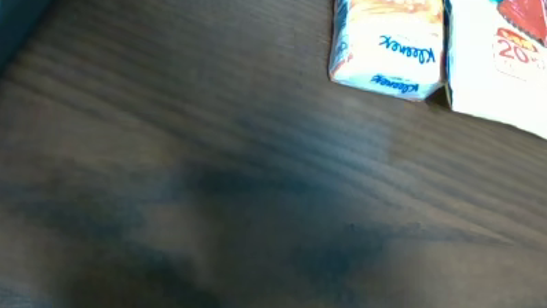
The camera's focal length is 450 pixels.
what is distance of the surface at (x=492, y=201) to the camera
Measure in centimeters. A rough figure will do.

Approximately 22cm

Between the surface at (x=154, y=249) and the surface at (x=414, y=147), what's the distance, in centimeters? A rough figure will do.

Approximately 13cm

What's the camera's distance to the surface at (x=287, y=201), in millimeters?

Approximately 196mm

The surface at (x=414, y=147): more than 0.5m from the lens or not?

Nope

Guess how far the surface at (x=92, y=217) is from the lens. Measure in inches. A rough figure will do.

Approximately 7in

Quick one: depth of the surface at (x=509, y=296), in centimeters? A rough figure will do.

Approximately 20cm

